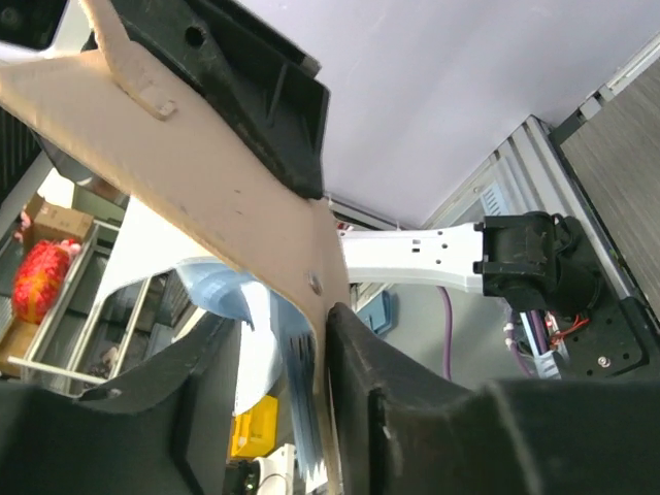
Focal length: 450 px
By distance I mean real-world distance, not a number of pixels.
(1) What distance separates pixel (70, 118) from pixel (273, 433)?
Solution: 356.6 cm.
(2) What distance separates pixel (546, 79) from pixel (626, 98)?
Solution: 12.9 cm.
(3) What distance separates pixel (632, 281) from pixel (442, 302)?
Solution: 29.0 cm.
(4) whats closer to the camera pixel (546, 79) or pixel (273, 433)
Solution: Pixel (546, 79).
(5) I'd like to know which is nearer the camera: pixel (626, 98) or pixel (442, 302).
Solution: Pixel (626, 98).
